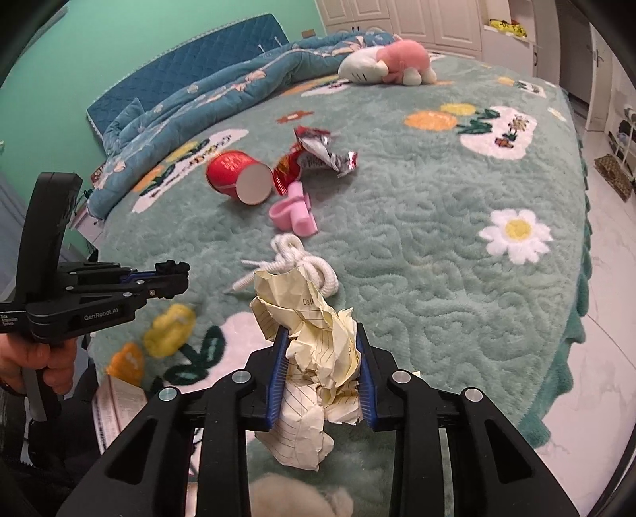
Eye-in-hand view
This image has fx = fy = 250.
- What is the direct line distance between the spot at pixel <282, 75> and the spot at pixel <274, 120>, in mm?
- 383 mm
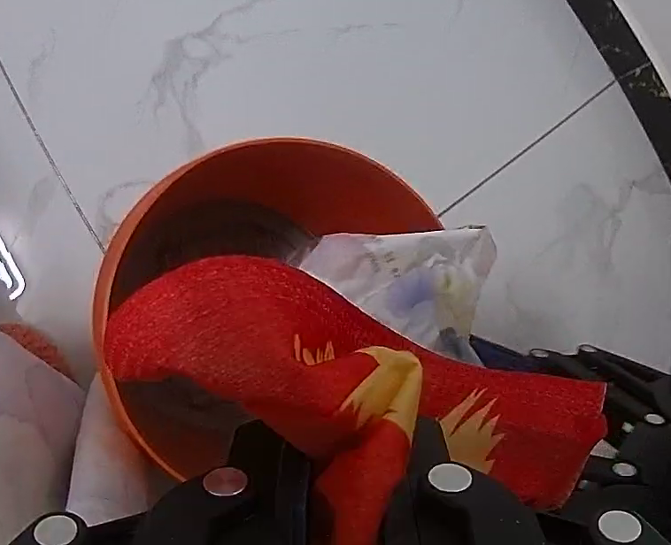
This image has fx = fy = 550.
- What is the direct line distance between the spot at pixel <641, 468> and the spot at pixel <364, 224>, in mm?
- 268 mm
